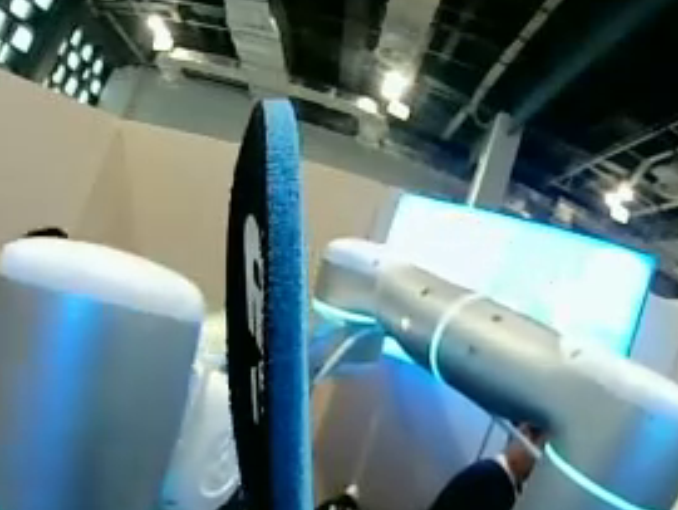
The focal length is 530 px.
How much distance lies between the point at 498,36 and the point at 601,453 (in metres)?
5.18

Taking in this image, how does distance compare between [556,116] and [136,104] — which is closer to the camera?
[556,116]

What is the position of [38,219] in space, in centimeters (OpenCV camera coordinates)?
(-152.7, -25.1, 244.1)

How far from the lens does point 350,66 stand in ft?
19.99

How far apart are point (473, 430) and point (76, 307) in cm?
211.7

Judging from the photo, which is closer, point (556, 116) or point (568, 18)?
point (568, 18)

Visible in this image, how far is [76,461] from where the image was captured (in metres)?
0.17

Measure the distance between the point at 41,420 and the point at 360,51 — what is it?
6.06 metres

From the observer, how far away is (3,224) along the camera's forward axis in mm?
2303

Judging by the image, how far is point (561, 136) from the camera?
5718mm

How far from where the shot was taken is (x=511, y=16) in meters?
4.37

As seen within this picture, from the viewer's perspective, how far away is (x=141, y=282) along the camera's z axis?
7.45 inches

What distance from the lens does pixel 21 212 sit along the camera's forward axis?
236.6cm

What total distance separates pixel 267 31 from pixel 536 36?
276.0cm

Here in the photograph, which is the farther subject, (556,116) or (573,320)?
(556,116)

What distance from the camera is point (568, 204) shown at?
672.5cm

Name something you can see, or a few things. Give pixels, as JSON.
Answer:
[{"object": "insole", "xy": [272, 340]}]

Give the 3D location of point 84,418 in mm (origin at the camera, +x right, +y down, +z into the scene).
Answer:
(-93, 56, 171)
